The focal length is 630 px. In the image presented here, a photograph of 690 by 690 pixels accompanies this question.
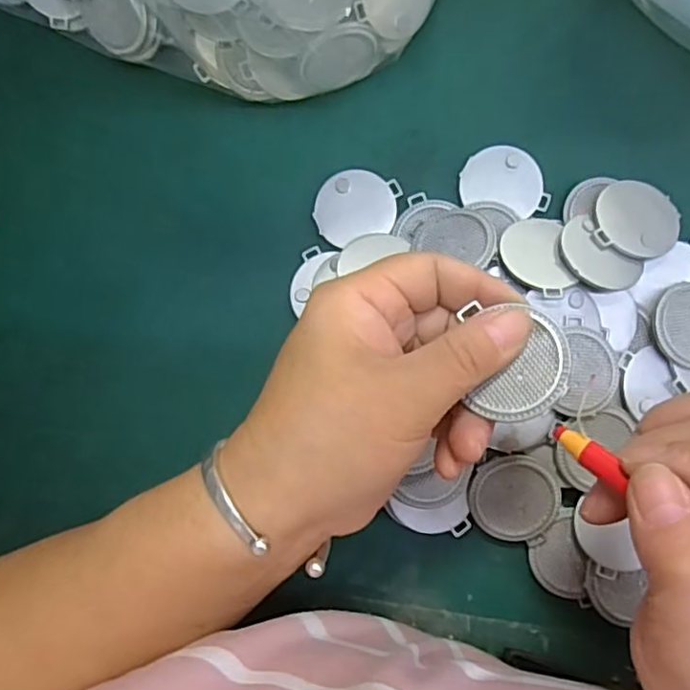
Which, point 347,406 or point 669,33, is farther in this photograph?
point 669,33

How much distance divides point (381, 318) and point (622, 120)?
0.192m

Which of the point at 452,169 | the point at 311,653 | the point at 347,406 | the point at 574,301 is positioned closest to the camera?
the point at 347,406

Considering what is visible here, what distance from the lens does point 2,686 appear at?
217 mm

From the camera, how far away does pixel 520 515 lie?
0.943ft

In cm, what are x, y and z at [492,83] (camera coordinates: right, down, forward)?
(7.6, -13.4, 31.9)

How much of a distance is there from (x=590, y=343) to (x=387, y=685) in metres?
0.168

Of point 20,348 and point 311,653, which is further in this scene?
point 20,348

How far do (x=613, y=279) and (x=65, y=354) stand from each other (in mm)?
271

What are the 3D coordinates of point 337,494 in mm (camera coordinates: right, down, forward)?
(-2, 46, 196)

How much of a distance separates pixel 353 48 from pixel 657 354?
0.656ft

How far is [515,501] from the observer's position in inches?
11.27

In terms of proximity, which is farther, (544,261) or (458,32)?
(458,32)

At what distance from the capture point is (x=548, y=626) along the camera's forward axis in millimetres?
291

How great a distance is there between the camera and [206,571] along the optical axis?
0.207 metres

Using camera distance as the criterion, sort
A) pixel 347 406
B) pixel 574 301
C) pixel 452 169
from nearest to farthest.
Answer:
1. pixel 347 406
2. pixel 574 301
3. pixel 452 169

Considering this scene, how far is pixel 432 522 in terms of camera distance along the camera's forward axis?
29.1cm

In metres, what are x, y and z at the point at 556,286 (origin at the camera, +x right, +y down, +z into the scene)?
(0.096, -0.026, 0.281)

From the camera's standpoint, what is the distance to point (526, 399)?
0.211 meters

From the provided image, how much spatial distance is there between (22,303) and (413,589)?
9.56 inches

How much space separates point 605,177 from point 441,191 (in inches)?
3.19

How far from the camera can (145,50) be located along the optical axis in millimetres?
317

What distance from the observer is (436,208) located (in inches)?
12.20
